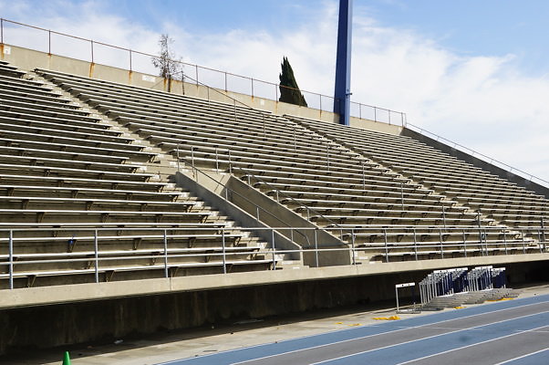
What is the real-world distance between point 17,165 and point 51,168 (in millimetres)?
630

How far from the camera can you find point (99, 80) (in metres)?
22.8

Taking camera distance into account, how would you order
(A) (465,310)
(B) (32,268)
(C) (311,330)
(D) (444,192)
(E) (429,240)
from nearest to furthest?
1. (B) (32,268)
2. (C) (311,330)
3. (A) (465,310)
4. (E) (429,240)
5. (D) (444,192)

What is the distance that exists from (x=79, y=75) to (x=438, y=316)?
1464cm

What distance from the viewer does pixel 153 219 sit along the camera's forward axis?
43.3 ft

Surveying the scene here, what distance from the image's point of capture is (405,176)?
83.9 feet

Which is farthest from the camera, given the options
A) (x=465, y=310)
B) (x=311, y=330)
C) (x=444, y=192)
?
(x=444, y=192)

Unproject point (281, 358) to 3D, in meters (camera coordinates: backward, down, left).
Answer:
(-9.34, 2.43, -0.09)

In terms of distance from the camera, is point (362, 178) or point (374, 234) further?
point (362, 178)

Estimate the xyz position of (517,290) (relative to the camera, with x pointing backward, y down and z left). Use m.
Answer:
(-20.23, 3.24, -7.30)

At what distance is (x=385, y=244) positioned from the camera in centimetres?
1548

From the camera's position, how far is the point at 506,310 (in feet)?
47.5

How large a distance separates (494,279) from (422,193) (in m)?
5.27

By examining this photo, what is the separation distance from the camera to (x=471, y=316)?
44.9ft

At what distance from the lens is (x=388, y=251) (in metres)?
17.2

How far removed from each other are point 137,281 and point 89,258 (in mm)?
876

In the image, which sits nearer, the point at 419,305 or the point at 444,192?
the point at 419,305

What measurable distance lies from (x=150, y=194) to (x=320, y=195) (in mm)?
5824

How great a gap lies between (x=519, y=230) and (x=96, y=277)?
18.2 m

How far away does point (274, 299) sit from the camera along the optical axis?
15.1m

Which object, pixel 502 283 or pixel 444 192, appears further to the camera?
pixel 444 192

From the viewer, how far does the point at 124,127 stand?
746 inches

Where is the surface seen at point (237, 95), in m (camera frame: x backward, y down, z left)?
(-27.80, -3.59, 1.52)
